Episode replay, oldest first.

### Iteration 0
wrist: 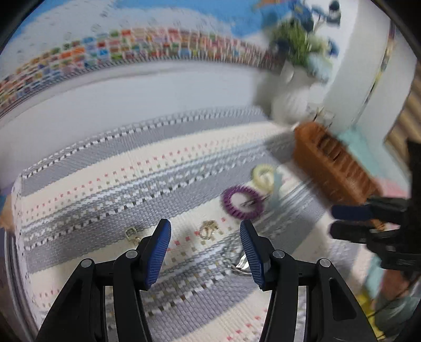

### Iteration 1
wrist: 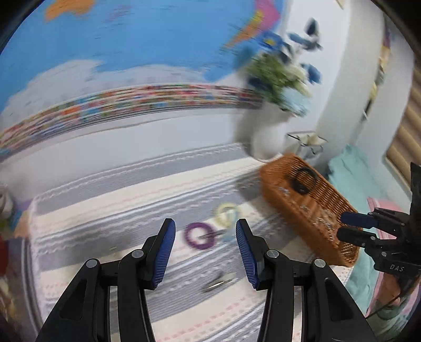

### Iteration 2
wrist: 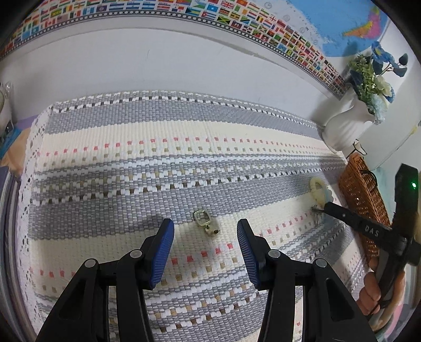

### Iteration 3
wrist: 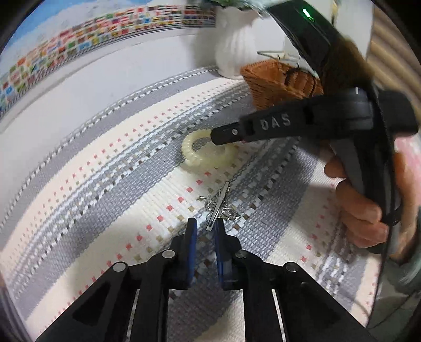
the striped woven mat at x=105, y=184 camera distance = 15.5 cm
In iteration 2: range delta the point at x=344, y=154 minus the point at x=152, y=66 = 28.8 cm
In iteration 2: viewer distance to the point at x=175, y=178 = 15.7 cm
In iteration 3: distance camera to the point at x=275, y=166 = 17.1 cm
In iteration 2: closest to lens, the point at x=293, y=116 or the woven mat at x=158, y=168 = the woven mat at x=158, y=168
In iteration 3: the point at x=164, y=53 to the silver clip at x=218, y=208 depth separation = 9.5 cm
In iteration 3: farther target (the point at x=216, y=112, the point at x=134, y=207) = the point at x=216, y=112
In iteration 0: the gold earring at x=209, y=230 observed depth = 18.5 cm
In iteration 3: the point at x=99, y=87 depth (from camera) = 19.1 cm
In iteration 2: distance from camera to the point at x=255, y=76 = 22.8 cm
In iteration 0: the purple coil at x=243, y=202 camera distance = 21.7 cm
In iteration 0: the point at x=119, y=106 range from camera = 22.2 cm
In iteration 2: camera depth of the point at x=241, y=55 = 18.9 cm
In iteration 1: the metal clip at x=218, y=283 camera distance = 21.1 cm
